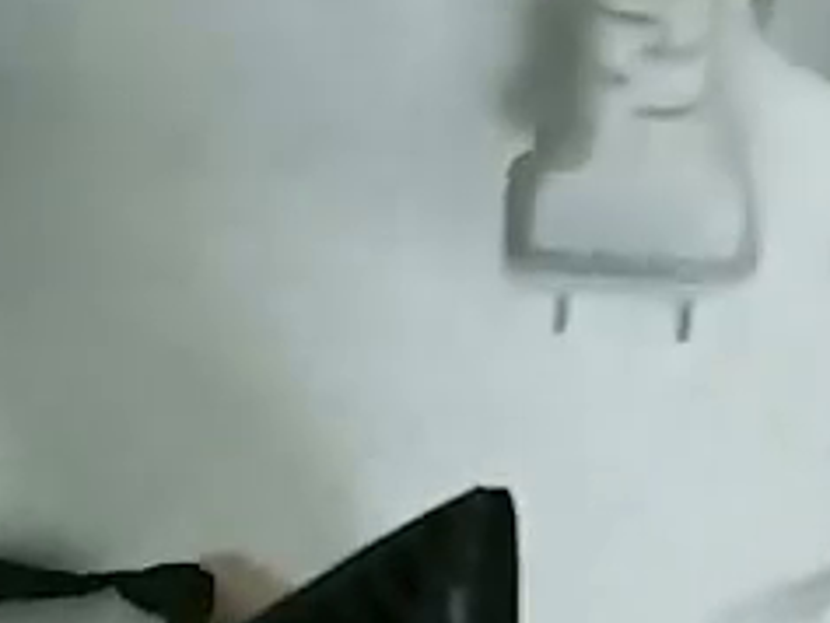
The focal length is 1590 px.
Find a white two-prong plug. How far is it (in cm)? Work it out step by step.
Pixel: (635, 204)
Opposite edges: (530, 152), (740, 152)
Size in the image = 740 - 530 = 210 px
Actual size: about 2.0 cm
Depth = focal length * actual size / size in the image = 1590 * 2.0 / 210 = 15.1 cm
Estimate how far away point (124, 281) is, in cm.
17.6
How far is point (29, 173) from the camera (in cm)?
16.8
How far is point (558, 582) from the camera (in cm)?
19.6
